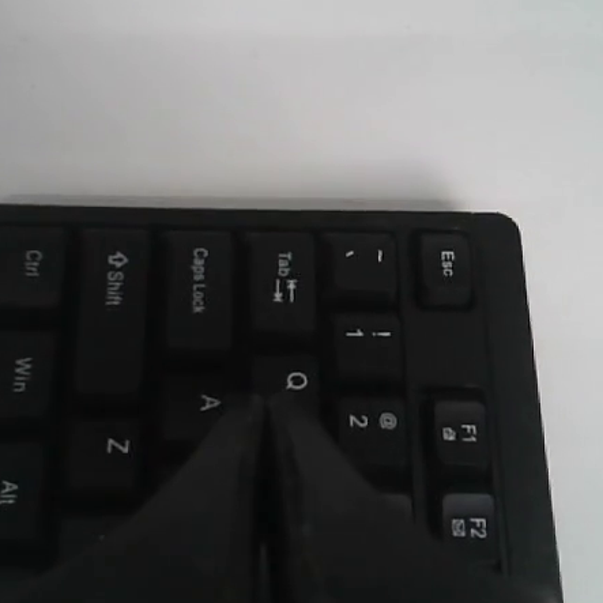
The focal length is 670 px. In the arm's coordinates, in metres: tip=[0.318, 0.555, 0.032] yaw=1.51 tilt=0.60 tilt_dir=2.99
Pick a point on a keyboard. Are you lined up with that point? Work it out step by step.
Keyboard: pixel (86, 339)
Spot straight below the gripper: (248, 470)
Error right in the image ≈ -0.038 m
Error up in the image ≈ 0.028 m
Image right, in the arm's axes = (cos(yaw), sin(yaw)) = (cos(1.51), sin(1.51)) = (0.061, 0.998)
Image up, in the arm's axes = (-sin(yaw), cos(yaw)) = (-0.998, 0.061)
Move = error right × image right + error up × image up = -0.038 × (0.061, 0.998) + 0.028 × (-0.998, 0.061) = (-0.030, -0.036) m
Goal = tip + move = (0.318, 0.555) + (-0.030, -0.036) = (0.288, 0.519) m
Length of the move = √((-0.030)² + (-0.036)²) = 0.047 m
Lined up (within 0.02 m)? 0.047 ≥ 0.02, so no
